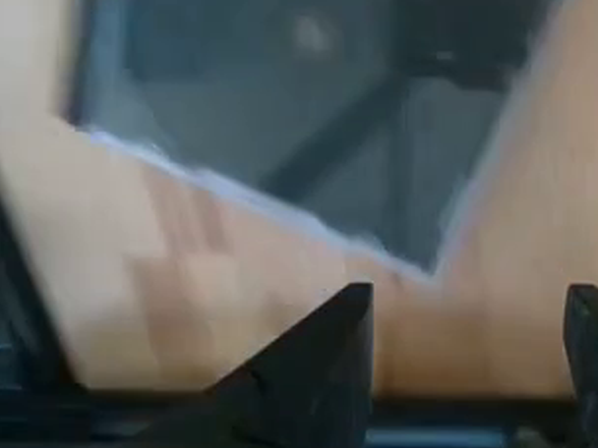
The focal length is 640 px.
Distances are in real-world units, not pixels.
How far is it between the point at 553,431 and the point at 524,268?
5.9 cm

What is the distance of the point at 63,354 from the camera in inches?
11.48

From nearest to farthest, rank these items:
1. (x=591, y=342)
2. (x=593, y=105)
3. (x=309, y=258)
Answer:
1. (x=591, y=342)
2. (x=593, y=105)
3. (x=309, y=258)

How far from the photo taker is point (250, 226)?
0.23 m

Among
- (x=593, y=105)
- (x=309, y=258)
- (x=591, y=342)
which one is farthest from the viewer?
(x=309, y=258)

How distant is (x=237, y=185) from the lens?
0.23 metres

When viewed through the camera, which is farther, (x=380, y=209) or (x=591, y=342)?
(x=380, y=209)

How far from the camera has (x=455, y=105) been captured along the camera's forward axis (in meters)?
0.19

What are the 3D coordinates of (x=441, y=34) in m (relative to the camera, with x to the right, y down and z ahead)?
(0.041, -0.055, 0.179)

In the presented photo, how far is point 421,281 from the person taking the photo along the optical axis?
21.8 cm

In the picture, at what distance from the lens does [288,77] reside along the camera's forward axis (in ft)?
0.66

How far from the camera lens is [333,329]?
3.17 inches

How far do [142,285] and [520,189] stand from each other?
0.15 metres

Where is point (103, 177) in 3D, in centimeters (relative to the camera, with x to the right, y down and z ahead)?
(-6.9, -1.7, 24.5)

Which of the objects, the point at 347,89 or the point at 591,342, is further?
the point at 347,89

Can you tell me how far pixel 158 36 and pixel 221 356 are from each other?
0.409 ft

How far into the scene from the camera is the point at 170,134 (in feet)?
0.74

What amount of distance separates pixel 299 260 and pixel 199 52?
0.08 metres

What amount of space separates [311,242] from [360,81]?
60 millimetres

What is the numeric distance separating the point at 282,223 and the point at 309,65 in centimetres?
5.6

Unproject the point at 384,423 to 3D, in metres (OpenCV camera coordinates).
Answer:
(0.032, 0.073, 0.235)

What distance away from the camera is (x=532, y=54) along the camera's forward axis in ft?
0.57

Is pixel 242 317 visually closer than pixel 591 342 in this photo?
No
